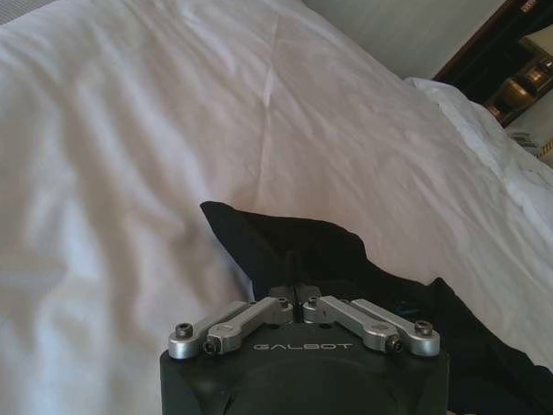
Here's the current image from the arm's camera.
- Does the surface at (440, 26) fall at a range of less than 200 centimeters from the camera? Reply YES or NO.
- NO.
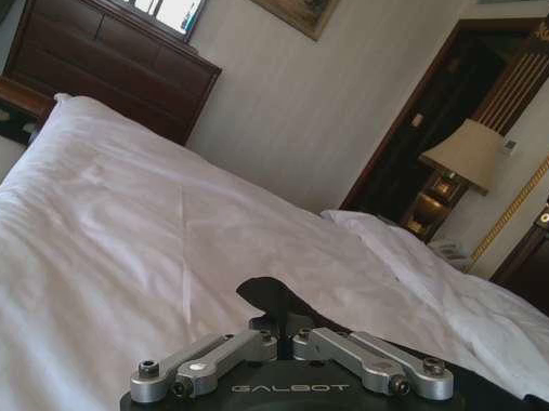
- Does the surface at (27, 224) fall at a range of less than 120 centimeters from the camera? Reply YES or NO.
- YES.
